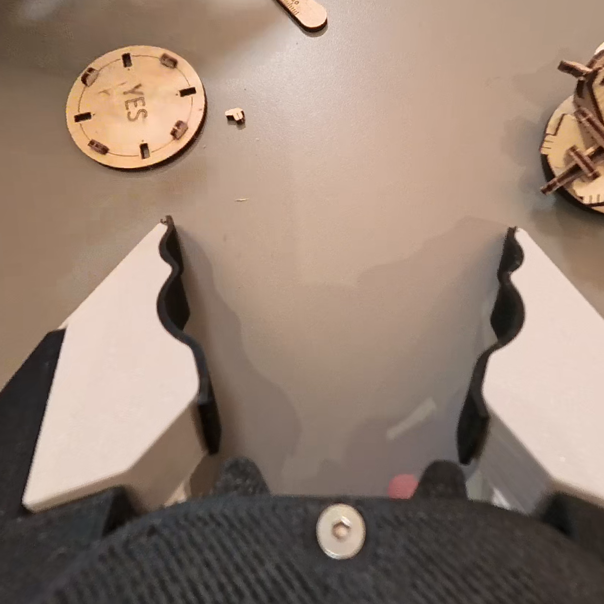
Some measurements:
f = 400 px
depth of the surface at 306,471
(in centimeters) Digits only. Answer: 14.0
Determine whether the surface at 91,3 is located at a distance greater than 10 cm from the camera. (Y/N) Answer: Y
In terms of distance from the camera, by what margin does the surface at 495,226 exceed the surface at 156,323, in centimeters? Digits only. Answer: 5.0
Camera-to-surface at 276,391 range, in centimeters? Digits only. Answer: 14.3
Compute the depth of the surface at 555,391 in camera coordinates. (in centimeters) Digits only. Answer: 7.0
What's the depth to the surface at 399,405, in centimeters? Digits only. Answer: 13.9
